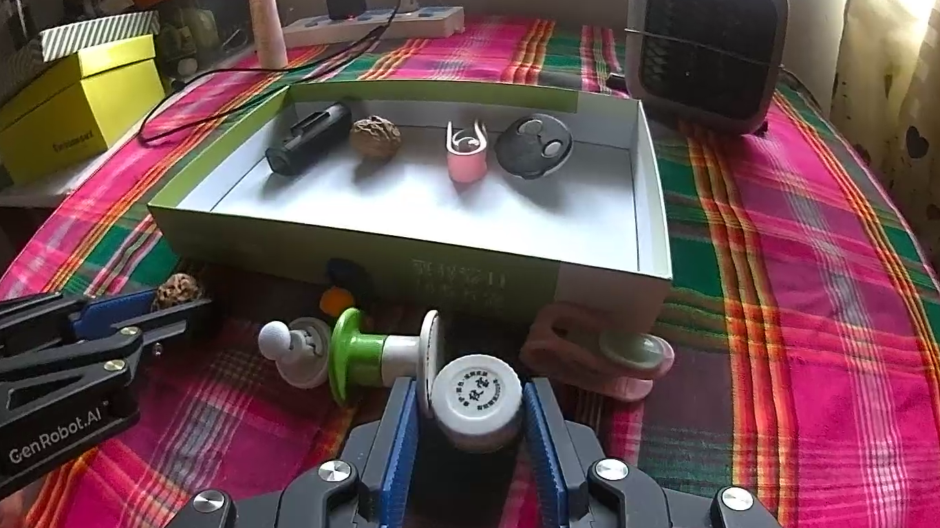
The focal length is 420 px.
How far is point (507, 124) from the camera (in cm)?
24.9
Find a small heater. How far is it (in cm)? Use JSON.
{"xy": [707, 34], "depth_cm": 21.6}
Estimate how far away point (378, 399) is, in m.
0.143
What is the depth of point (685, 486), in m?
0.114
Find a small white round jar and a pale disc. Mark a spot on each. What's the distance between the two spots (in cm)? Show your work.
Small white round jar: at (478, 395), depth ≈ 11.8 cm
Pale disc: at (640, 352), depth ≈ 12.5 cm
Gap across the image ≈ 5.2 cm
Depth gap = 12.5 − 11.8 = 0.7 cm
Total distance = √(gap across the image² + depth gap²) = √(5.2² + 0.7²) = 5.2 cm
